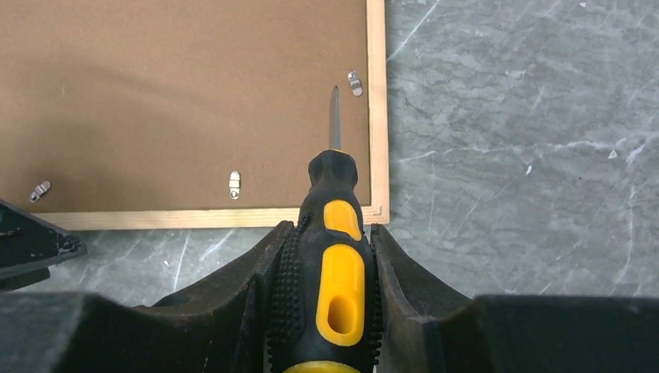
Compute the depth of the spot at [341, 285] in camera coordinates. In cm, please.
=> 9.6 cm
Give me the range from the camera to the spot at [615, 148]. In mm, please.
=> 314 mm
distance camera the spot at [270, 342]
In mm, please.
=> 98 mm
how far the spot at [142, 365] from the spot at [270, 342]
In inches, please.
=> 2.1 in
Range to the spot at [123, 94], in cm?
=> 33.5 cm
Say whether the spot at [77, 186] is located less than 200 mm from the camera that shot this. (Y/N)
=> N
